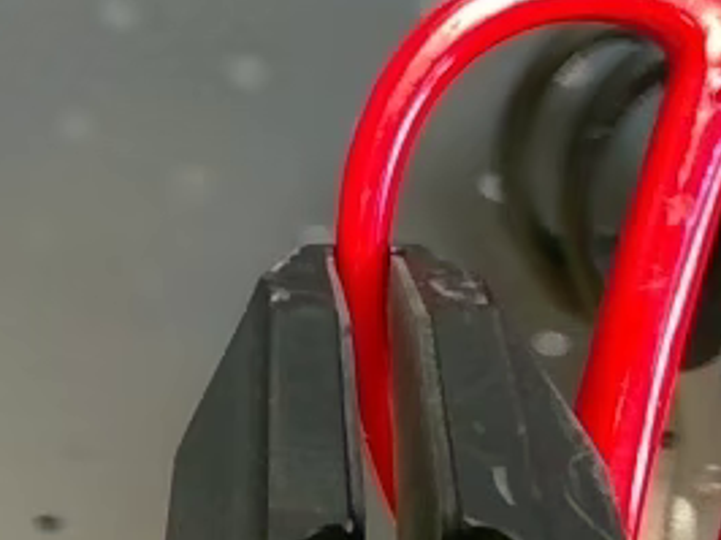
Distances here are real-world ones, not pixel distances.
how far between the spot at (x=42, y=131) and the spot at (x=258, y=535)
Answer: 5.1 inches
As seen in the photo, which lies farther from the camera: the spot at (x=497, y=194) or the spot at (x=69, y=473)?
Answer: the spot at (x=69, y=473)
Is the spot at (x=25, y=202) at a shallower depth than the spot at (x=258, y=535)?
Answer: no
